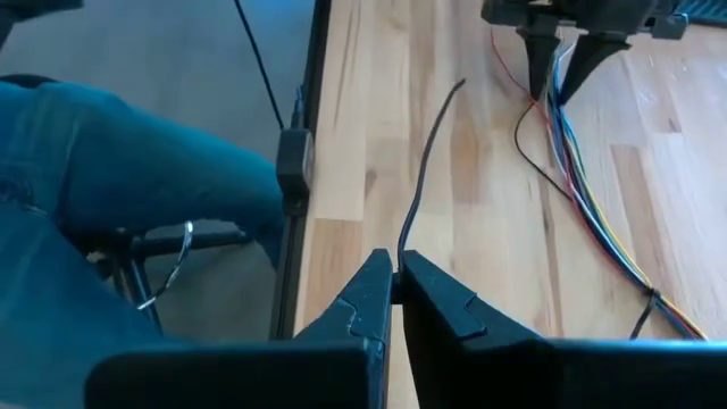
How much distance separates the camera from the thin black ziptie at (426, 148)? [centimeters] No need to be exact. 38 centimeters.
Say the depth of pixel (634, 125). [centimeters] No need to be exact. 40 centimeters.
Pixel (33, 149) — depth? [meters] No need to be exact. 0.50 meters.
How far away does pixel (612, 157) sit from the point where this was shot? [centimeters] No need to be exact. 39 centimeters.
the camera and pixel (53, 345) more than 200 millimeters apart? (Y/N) Y.
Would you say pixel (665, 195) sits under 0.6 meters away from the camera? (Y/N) Y.
